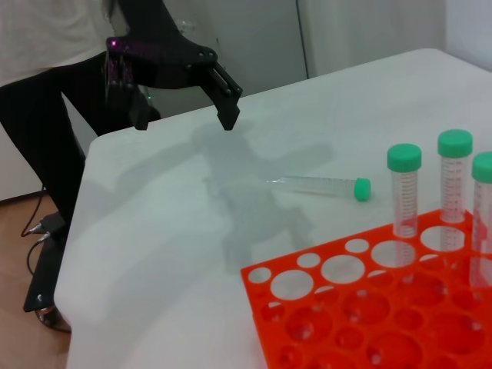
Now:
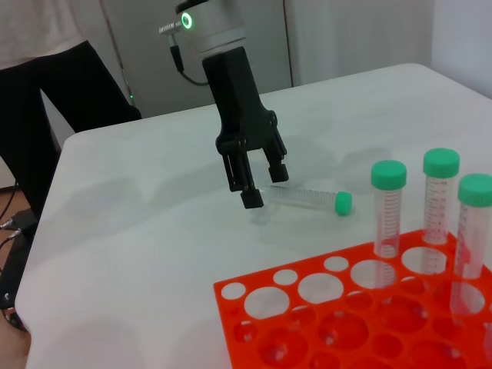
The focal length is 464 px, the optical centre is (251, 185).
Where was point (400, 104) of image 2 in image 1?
[415, 89]
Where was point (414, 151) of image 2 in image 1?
[431, 135]
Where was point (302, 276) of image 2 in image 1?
[325, 258]
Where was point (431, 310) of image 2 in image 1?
[450, 284]
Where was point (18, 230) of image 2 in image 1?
[47, 233]
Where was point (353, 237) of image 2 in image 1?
[373, 221]
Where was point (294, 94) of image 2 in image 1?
[309, 86]
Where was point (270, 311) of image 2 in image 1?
[295, 294]
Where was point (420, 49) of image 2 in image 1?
[434, 34]
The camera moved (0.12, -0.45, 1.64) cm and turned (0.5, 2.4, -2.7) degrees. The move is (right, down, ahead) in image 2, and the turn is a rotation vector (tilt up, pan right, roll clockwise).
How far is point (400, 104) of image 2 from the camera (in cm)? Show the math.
Match in image 1: (415, 89)
Lens distortion: small
Without the rotation = (415, 89) rotated by (-0.5, -2.4, 2.7) degrees = (397, 102)
Disparity in x = 397 - 400 = -3 px, too small to triangulate
Depth: about 69.3 cm
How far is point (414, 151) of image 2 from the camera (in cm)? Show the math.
Match in image 1: (431, 135)
Lens distortion: small
Without the rotation = (431, 135) rotated by (-0.5, -2.4, 2.7) degrees = (411, 148)
Disparity in x = 411 - 414 = -3 px, too small to triangulate
Depth: about 57.1 cm
